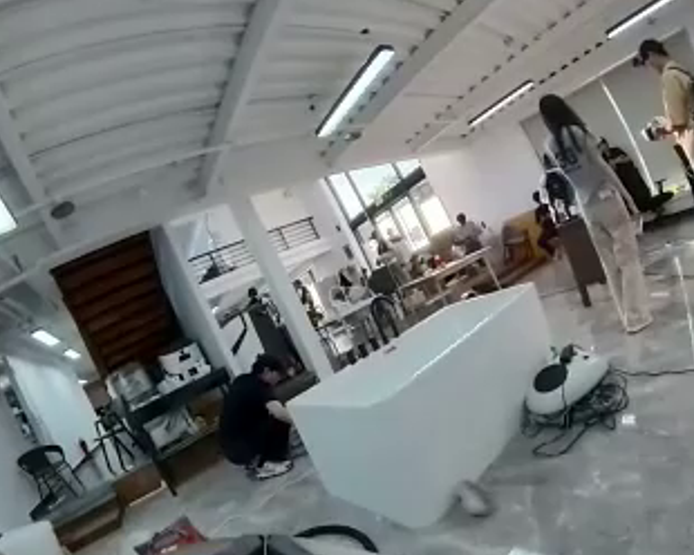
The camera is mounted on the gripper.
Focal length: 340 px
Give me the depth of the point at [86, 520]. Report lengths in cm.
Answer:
Roughly 183.1 cm.
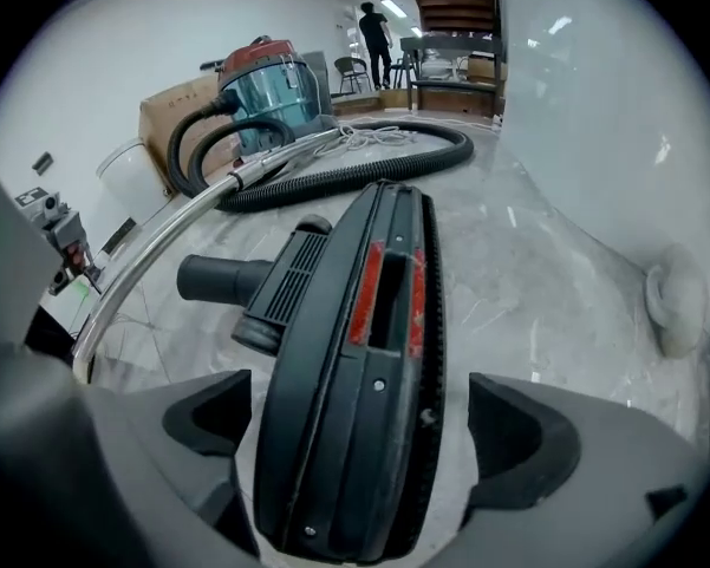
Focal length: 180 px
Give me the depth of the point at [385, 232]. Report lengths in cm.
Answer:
Roughly 9.9 cm.
